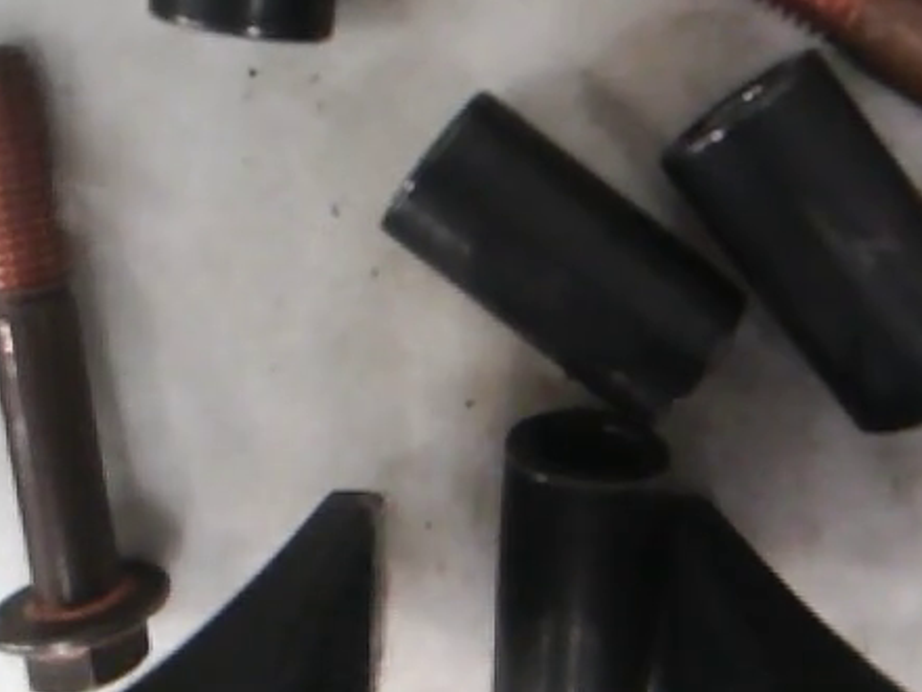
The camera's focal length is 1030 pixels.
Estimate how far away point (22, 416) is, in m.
0.119
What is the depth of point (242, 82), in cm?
11.5
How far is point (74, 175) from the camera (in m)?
0.121
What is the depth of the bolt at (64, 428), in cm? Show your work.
True span ≈ 7.2 cm
Edges: (37, 72), (84, 691)
Span in the image = √((84 - 37)² + (691 - 72)²) = 621 px
Depth = focal length · true span / span in the image = 1030 · 7.2 / 621 = 11.9 cm
